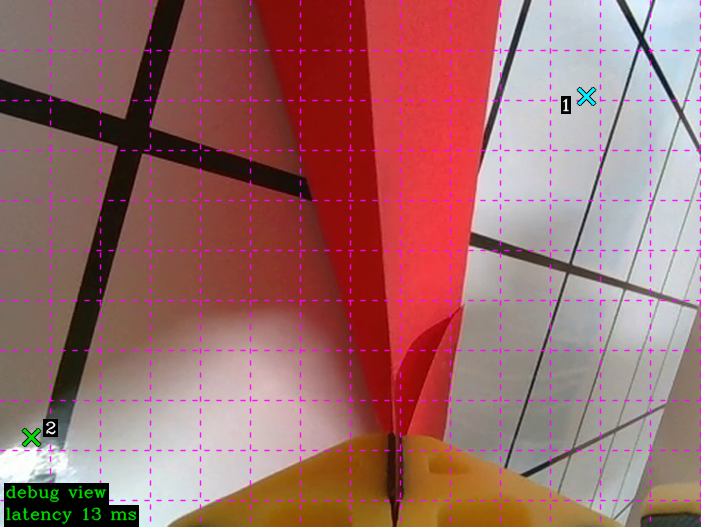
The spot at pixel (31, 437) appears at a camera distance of 9.0 cm.
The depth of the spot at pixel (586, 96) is 20.7 cm.
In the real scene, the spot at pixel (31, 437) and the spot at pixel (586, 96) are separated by 19.8 cm, point to point.
